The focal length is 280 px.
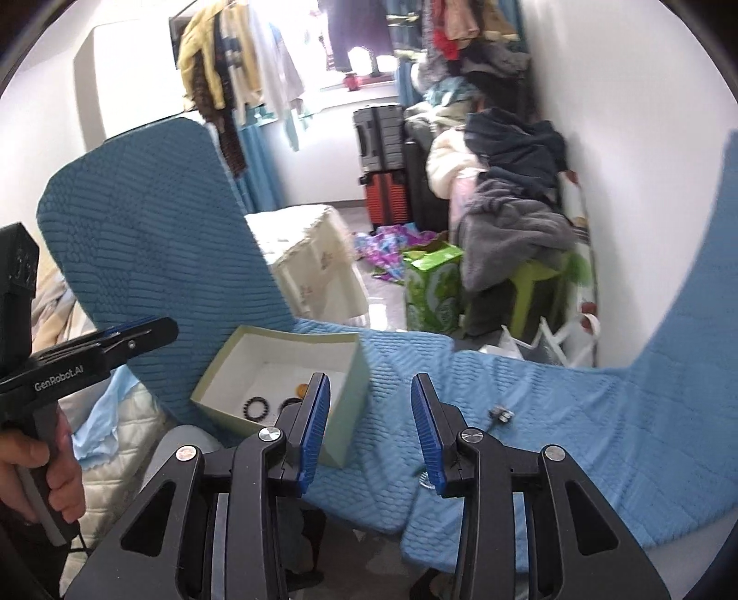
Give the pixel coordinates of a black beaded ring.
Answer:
(255, 408)

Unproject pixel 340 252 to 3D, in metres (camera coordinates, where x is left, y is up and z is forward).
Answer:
(0.085, 0.179, 0.902)

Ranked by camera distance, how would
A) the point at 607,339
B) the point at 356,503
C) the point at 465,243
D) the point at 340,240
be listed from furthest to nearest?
the point at 340,240, the point at 465,243, the point at 607,339, the point at 356,503

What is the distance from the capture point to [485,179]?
81.9 cm

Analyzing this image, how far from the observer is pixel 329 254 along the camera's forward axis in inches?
34.21

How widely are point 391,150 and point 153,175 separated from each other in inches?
53.30

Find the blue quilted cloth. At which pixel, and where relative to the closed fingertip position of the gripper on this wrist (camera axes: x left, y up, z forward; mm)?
(577, 415), offset (-346, -140, 217)

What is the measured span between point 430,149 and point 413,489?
142.8cm

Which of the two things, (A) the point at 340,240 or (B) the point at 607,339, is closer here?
(B) the point at 607,339

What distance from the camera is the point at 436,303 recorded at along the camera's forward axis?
0.934 metres

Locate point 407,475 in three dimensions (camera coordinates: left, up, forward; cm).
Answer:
(-5.7, -23.0, 33.9)

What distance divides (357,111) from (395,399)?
1.478 metres

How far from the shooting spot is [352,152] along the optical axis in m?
2.049

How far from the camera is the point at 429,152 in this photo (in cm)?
126.6

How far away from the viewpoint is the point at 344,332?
1.952 feet

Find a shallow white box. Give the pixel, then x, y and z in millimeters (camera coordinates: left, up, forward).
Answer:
(354,369), at (16, -87, 397)

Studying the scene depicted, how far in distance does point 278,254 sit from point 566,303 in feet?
2.727

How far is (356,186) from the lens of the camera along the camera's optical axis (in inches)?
89.12

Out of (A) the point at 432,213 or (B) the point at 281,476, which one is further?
(A) the point at 432,213

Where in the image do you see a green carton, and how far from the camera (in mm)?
(431,286), 882 mm

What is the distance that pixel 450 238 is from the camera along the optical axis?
38.31 inches
